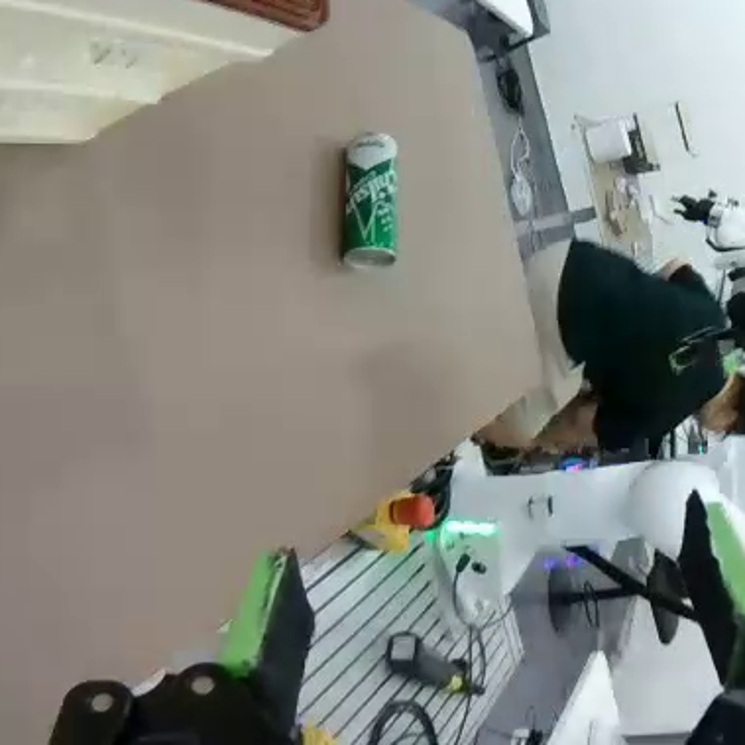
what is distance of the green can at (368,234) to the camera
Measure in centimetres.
In this image, the depth of the green can at (368,234) is roughly 66.0 centimetres.
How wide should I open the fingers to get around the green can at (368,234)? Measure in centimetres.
Width-wise, the green can at (368,234) comes in at 4.7 centimetres.
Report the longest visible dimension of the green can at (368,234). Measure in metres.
The actual length of the green can at (368,234) is close to 0.132 metres.
